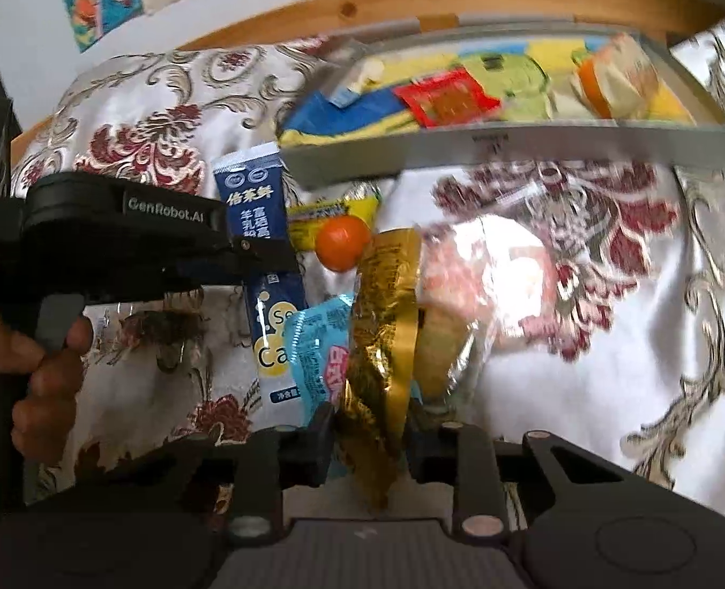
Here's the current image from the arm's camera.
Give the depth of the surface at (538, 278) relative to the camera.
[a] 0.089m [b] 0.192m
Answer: b
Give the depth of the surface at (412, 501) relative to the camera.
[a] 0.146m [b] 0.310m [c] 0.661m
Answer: a
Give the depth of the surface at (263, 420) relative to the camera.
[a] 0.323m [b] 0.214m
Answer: b
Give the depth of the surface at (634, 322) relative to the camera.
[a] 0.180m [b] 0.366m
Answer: a
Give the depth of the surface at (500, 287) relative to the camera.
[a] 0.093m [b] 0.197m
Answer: b
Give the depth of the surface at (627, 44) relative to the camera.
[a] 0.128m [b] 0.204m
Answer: b
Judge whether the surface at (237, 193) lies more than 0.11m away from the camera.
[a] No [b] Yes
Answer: b
